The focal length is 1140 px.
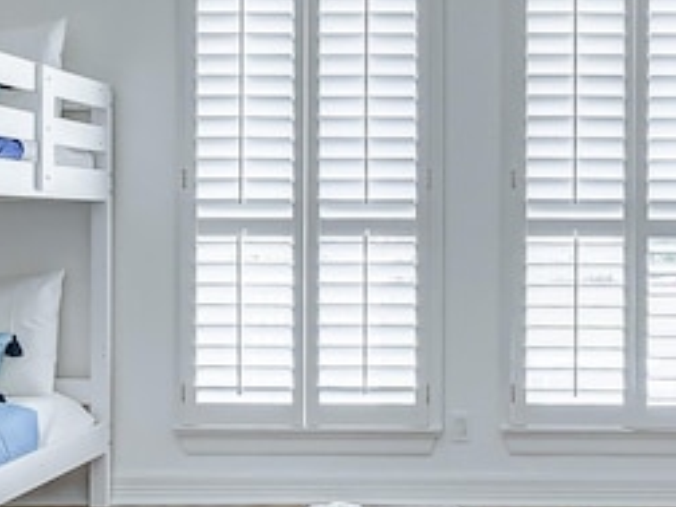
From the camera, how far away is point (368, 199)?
3.93 meters

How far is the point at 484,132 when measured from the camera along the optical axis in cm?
388

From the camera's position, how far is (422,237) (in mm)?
3901

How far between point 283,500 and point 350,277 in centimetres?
79

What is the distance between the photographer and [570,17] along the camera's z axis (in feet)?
12.4

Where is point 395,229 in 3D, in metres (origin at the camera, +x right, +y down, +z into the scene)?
(0.20, -0.08, 3.91)

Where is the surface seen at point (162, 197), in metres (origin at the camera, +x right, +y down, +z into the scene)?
(-0.59, -0.20, 4.08)

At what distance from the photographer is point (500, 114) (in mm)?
3858

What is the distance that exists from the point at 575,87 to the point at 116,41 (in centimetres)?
159

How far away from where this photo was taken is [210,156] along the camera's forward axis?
158 inches

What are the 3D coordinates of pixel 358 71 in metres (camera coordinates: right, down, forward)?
(0.07, -0.62, 3.91)

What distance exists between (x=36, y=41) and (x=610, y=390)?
7.29 feet

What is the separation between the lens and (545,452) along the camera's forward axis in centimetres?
388

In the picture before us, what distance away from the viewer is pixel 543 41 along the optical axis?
3.80 metres

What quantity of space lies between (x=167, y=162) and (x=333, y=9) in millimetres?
778

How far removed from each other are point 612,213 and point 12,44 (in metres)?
2.06

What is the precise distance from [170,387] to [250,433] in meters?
0.32

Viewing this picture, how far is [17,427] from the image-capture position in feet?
11.3
